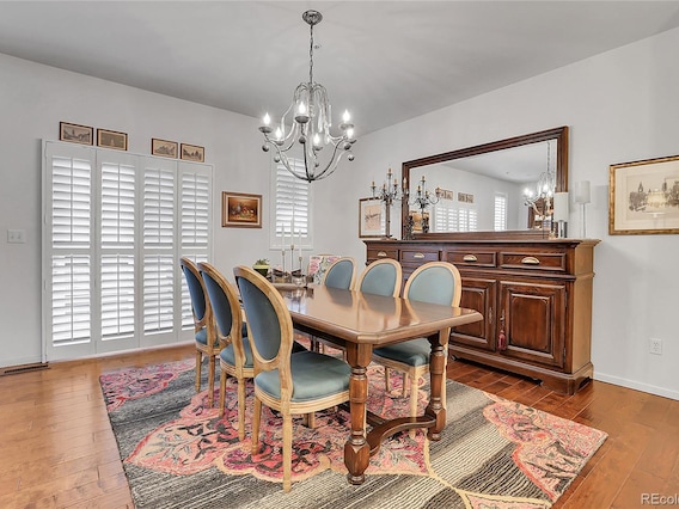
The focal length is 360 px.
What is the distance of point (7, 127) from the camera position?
3176 mm

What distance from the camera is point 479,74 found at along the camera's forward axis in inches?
134

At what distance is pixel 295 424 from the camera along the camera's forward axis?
7.35ft

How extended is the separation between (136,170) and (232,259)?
1.43 metres

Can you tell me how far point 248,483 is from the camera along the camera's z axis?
1690 mm

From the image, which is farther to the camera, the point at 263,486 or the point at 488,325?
the point at 488,325

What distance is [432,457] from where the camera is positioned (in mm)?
1914

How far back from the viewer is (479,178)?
3871 mm

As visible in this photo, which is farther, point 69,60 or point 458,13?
point 69,60

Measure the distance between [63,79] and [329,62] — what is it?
8.38 feet

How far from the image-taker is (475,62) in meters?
3.18

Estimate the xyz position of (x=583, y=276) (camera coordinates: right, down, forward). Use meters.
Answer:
(1.97, 0.18, 2.93)

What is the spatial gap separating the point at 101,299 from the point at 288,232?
2294 mm

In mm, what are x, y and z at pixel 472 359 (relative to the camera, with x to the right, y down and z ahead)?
(1264, 993, 3433)

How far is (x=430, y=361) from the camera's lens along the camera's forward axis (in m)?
2.09

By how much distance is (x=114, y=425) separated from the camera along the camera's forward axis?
87.2 inches

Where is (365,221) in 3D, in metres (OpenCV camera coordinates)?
(0.37, -0.47, 5.16)

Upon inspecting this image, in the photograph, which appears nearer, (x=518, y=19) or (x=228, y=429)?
(x=228, y=429)

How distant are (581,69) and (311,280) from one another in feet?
9.70

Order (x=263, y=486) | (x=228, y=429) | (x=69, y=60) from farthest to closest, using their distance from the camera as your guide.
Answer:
(x=69, y=60) → (x=228, y=429) → (x=263, y=486)

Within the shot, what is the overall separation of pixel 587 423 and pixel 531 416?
1.07ft

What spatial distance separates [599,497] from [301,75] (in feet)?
12.0

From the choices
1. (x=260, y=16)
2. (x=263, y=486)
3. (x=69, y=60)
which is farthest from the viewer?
(x=69, y=60)
